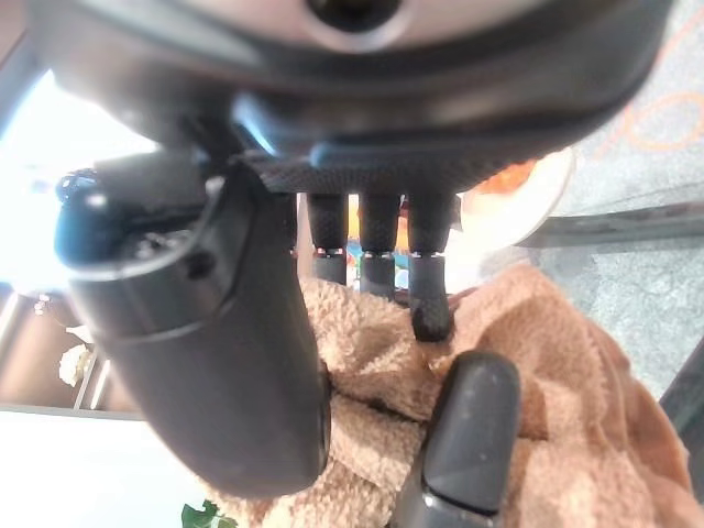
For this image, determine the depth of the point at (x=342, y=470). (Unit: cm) About 10.5 centimetres from the camera.
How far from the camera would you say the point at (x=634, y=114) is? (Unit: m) It's about 0.515 metres away.
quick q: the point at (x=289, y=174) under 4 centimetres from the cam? No
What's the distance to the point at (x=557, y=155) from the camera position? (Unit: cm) Depth: 38.5 centimetres.
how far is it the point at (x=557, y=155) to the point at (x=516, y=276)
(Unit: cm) Roughly 36.7 centimetres.
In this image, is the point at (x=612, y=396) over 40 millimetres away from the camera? Yes
